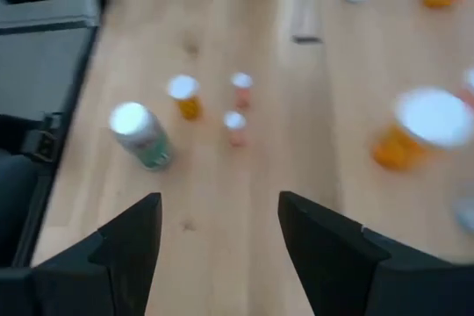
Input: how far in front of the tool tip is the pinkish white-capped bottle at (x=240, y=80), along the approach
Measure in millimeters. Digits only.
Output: 346
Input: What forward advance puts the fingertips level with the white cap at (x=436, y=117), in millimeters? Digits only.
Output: 104
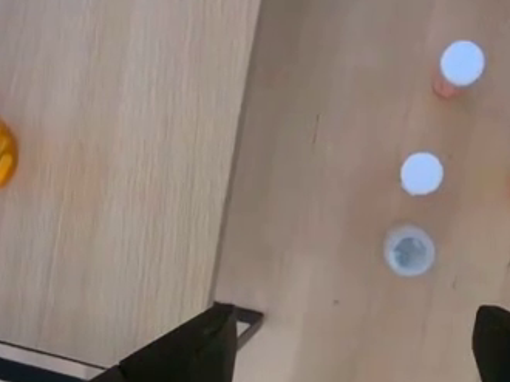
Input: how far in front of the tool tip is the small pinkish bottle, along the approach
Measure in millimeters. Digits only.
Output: 234
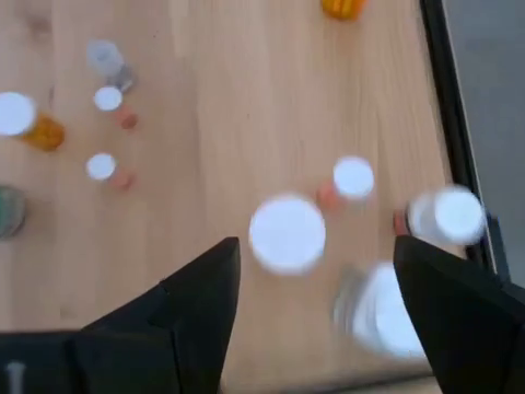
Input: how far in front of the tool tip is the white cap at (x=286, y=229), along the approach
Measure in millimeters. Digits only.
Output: 92
